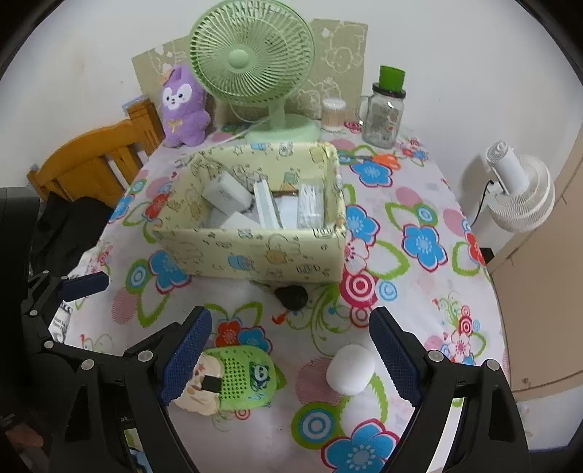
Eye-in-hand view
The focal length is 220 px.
pixel (249, 344)-pixel (370, 277) closer to camera ... pixel (249, 344)
3D dist pixel (370, 277) to pixel (315, 341) ... 107 mm
larger camera distance pixel (419, 313) or pixel (232, 82) ... pixel (232, 82)
3D dist pixel (419, 313) to pixel (347, 239) ... 141 mm
pixel (319, 247) compared to pixel (315, 341), nearer ... pixel (319, 247)
